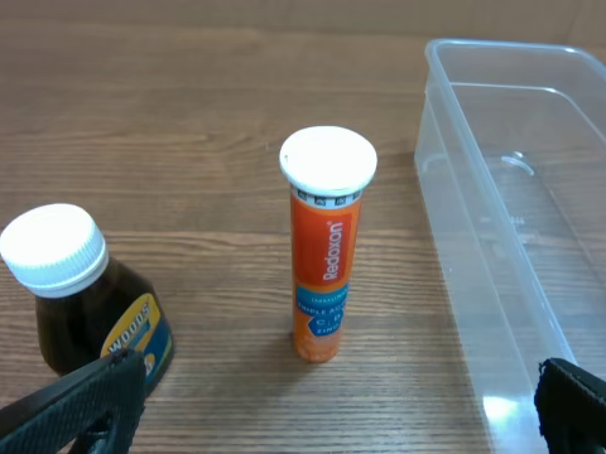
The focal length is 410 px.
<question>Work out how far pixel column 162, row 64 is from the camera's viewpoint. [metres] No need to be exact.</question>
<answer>0.48 m</answer>
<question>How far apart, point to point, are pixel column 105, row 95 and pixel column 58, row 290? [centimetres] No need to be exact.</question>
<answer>34 cm</answer>
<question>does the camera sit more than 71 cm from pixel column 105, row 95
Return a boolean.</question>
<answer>false</answer>
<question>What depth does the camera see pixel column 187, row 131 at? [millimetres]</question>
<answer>389 mm</answer>
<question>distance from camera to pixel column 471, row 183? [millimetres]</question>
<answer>209 mm</answer>
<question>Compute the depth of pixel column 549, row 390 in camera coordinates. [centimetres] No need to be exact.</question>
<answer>9 cm</answer>
